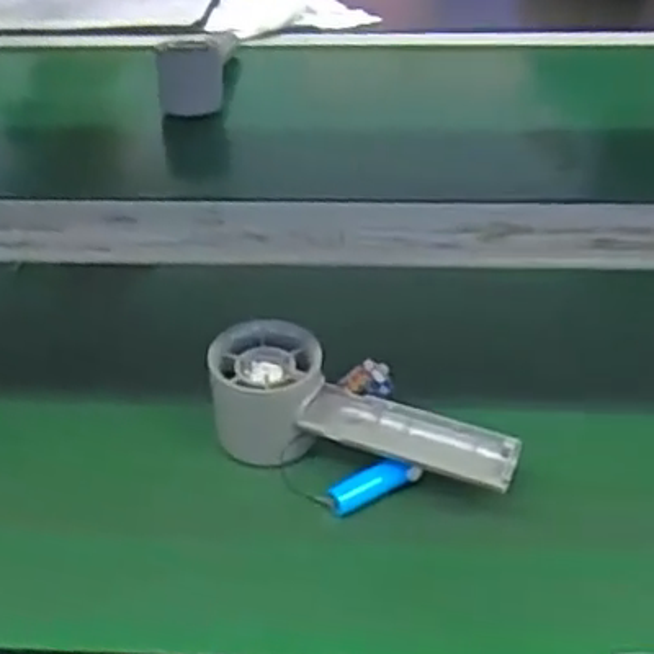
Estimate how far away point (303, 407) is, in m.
0.46
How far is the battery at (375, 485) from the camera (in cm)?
48.3
